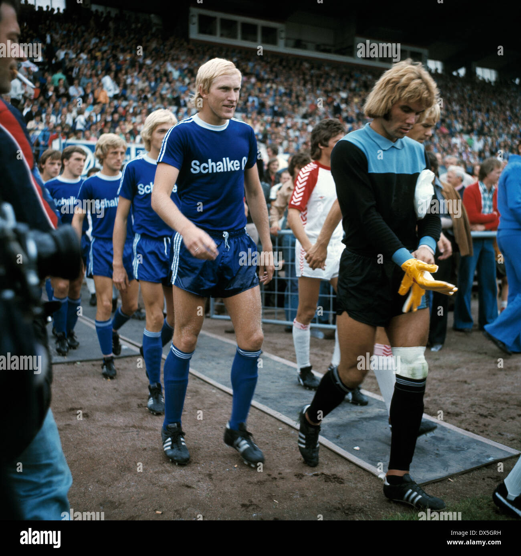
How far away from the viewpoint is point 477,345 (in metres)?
6.63

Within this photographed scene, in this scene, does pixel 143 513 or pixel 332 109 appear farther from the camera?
pixel 332 109

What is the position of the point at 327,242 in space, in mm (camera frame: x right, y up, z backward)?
(422, 227, -3471)

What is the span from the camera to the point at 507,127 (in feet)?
103

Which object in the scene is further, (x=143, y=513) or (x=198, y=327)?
(x=198, y=327)

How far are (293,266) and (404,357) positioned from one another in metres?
4.96

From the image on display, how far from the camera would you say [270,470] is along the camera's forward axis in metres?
3.17

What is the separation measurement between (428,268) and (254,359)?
46.9 inches

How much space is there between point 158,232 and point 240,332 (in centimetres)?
152

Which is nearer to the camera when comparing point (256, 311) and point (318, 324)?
point (256, 311)

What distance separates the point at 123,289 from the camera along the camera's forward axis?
4680 mm

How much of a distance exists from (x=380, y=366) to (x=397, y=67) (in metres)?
1.75

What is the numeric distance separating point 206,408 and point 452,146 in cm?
2554

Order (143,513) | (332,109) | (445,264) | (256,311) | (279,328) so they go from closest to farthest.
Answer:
1. (143,513)
2. (256,311)
3. (445,264)
4. (279,328)
5. (332,109)

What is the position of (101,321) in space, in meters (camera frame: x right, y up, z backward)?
(-1.49, -0.41, -5.12)

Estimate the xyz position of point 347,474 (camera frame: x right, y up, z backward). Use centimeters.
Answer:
(49, -111, -310)

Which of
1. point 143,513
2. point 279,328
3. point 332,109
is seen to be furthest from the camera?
point 332,109

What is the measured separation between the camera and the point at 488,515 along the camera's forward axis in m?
2.63

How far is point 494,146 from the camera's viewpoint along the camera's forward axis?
29.1 meters

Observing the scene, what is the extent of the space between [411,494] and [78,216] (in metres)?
4.01

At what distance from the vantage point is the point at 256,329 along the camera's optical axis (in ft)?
10.5

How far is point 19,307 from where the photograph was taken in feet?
3.64
